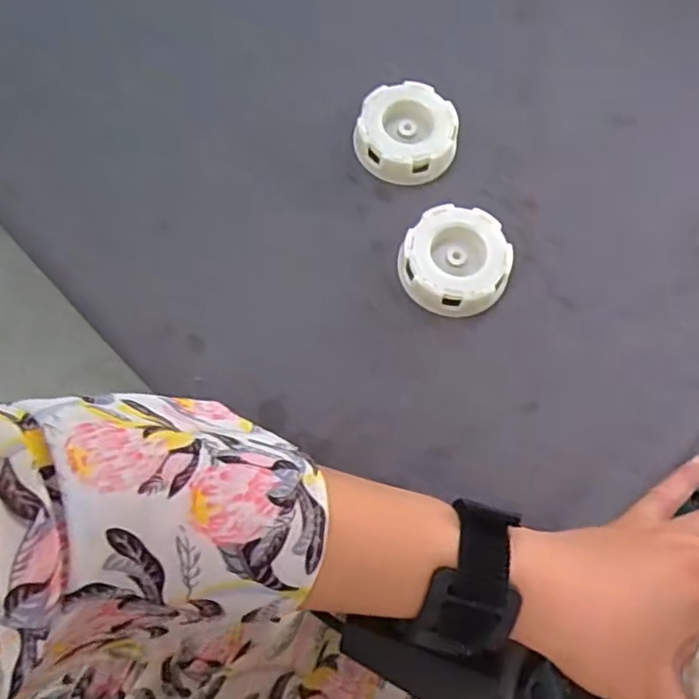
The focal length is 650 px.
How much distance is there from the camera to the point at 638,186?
0.42 meters

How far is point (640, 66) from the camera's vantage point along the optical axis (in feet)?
1.50

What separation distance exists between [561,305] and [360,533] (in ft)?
0.68

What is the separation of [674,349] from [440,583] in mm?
217

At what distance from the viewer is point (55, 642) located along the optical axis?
9.91 inches

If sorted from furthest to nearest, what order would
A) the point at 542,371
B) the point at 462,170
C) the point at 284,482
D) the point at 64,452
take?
the point at 462,170 > the point at 542,371 > the point at 284,482 > the point at 64,452

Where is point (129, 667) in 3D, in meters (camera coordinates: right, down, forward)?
(-0.156, 0.226, 0.461)

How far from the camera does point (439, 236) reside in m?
0.39

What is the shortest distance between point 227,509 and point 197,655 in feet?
0.90

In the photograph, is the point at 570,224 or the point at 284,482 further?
the point at 570,224

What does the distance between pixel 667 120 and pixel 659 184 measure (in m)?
0.06

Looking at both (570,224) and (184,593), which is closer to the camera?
(184,593)

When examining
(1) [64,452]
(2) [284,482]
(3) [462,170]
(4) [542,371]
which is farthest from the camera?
(3) [462,170]

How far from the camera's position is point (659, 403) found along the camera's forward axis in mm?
372

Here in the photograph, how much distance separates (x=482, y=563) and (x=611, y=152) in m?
0.31

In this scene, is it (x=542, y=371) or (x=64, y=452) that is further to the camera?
(x=542, y=371)

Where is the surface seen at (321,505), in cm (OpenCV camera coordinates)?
(-1.1, 6.3, 26.1)

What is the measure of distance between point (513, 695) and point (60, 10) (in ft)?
1.62

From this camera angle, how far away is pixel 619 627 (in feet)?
0.85

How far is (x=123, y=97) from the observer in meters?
0.47

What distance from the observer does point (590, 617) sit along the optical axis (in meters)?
0.26

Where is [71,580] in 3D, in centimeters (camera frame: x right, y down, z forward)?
(-10.1, 8.4, 23.6)

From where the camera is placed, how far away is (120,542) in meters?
0.24
